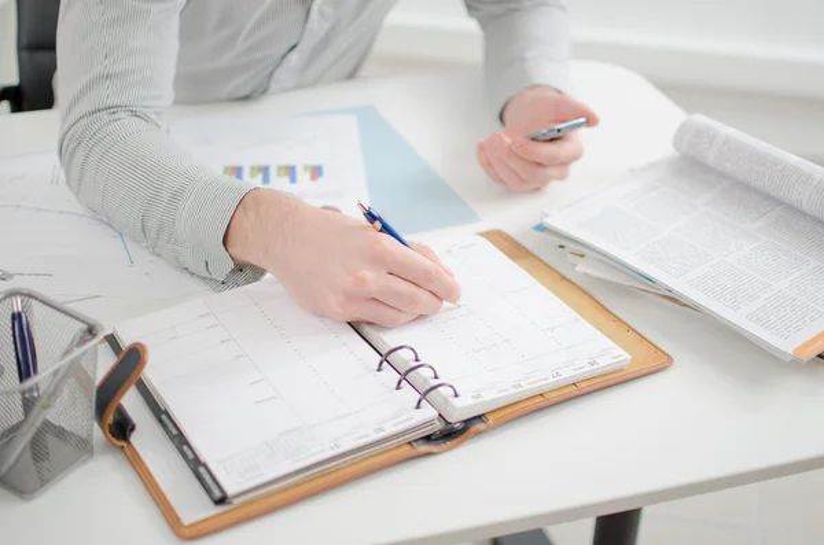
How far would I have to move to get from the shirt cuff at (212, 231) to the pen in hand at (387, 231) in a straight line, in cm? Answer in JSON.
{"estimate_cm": 15.2}
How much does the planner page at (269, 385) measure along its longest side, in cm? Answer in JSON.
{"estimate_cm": 24.1}
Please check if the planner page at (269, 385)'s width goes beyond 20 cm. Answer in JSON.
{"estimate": false}
